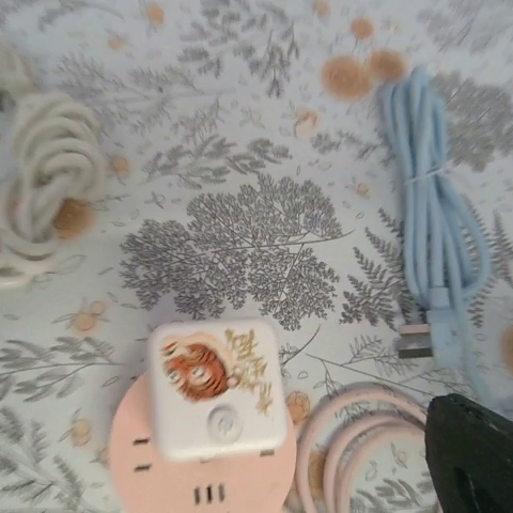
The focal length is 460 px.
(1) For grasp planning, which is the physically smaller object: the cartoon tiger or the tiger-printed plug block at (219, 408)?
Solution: the cartoon tiger
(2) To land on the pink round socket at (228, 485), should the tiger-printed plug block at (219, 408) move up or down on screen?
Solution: down
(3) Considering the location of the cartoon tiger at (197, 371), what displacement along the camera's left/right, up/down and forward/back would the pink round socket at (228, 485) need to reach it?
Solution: 0.016 meters left; 0.070 meters up; 0.044 meters back
